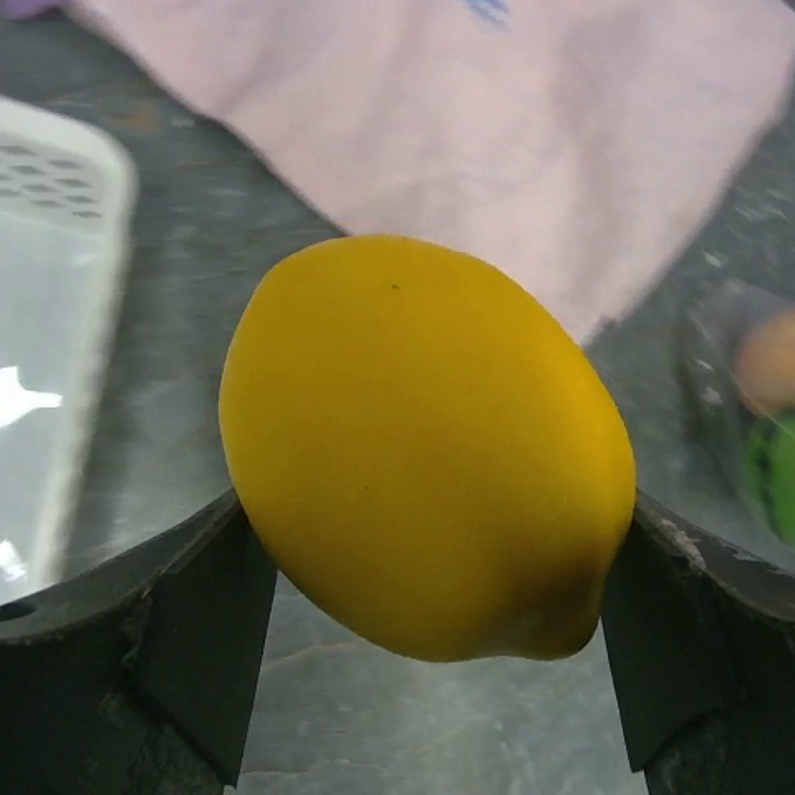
need width of the yellow fruit
[A] 41 millimeters
[B] 73 millimeters
[C] 132 millimeters
[D] 23 millimeters
B
Camera distance of the yellow fruit?
[A] 207 millimeters
[B] 101 millimeters
B
